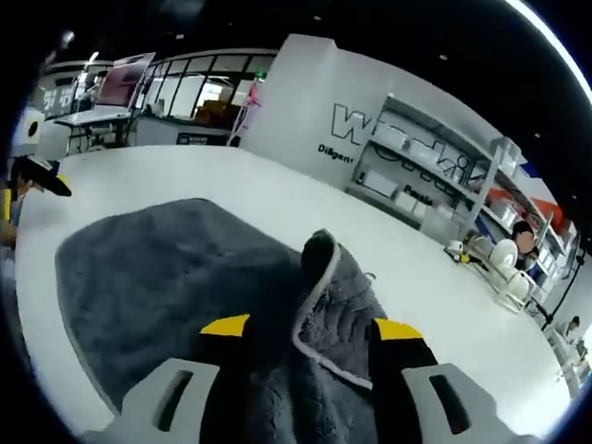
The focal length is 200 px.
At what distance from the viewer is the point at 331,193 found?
0.897 metres

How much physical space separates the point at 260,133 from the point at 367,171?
5.426ft

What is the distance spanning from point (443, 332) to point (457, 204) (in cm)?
287.6

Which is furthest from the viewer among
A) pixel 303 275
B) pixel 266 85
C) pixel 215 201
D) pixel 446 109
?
pixel 266 85

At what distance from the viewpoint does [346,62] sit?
7.125 ft

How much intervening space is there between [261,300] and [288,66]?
327.6 centimetres

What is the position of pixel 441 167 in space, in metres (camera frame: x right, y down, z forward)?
(2.063, -0.808, 2.222)

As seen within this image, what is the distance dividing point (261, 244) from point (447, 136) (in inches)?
111.27

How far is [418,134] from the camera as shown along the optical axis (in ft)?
7.283

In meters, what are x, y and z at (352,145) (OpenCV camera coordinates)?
(0.778, -1.073, 2.561)

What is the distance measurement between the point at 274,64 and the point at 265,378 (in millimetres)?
3453

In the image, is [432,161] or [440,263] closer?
[440,263]

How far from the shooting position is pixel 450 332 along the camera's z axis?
238mm

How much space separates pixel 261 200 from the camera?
50.0 cm

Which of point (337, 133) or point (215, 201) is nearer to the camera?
point (215, 201)

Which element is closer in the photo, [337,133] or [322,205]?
[322,205]

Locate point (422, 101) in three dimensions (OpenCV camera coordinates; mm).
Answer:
(1761, -1733, 2027)

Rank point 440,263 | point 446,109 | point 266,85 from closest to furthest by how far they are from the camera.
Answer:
point 440,263, point 446,109, point 266,85

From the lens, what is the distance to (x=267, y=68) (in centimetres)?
299.1

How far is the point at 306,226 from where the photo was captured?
1.461 feet

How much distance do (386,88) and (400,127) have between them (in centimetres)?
61.8

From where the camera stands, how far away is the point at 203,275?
20.3cm

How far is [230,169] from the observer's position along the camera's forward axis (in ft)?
2.199
